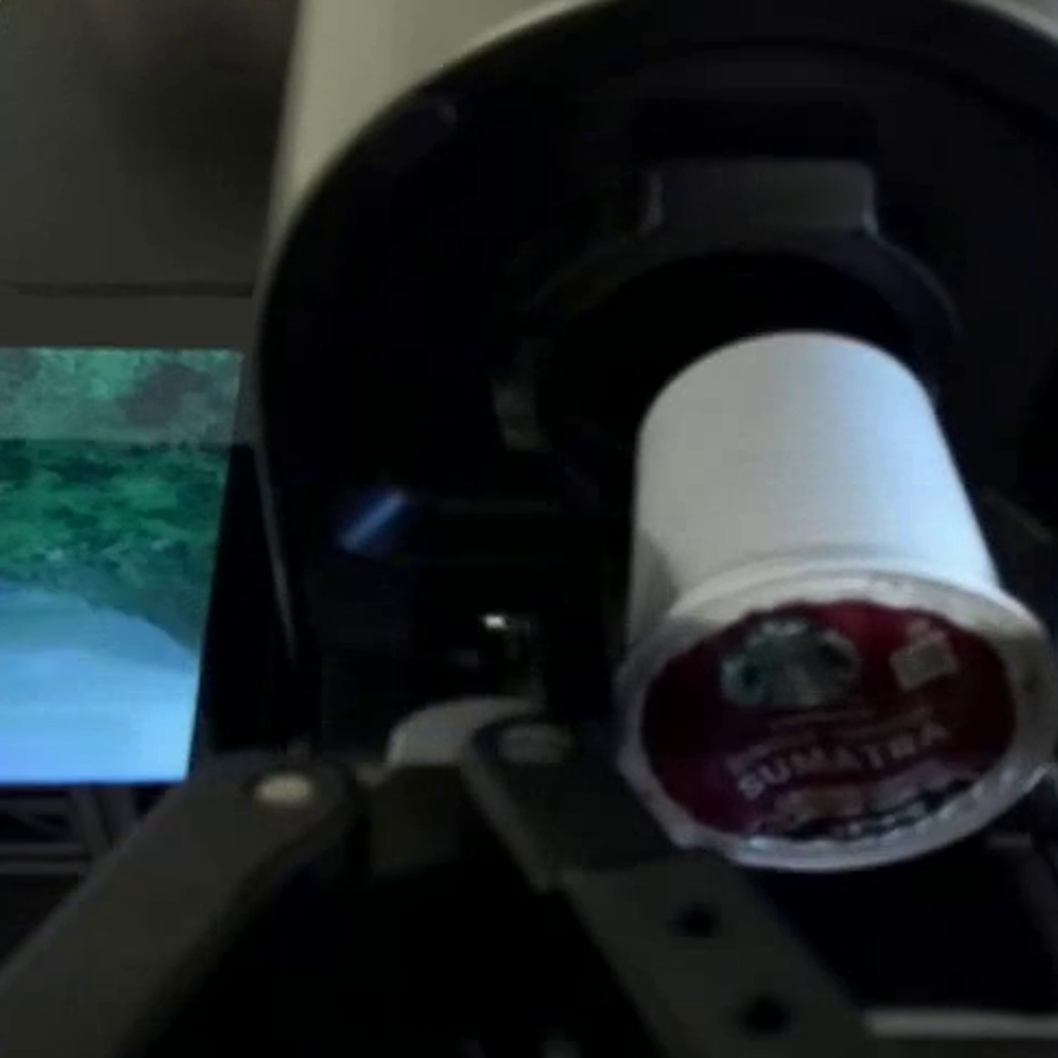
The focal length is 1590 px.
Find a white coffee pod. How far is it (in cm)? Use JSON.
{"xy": [804, 461], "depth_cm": 16.1}
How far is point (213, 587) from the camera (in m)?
0.258
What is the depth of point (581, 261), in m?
0.188
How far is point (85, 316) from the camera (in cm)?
29.8
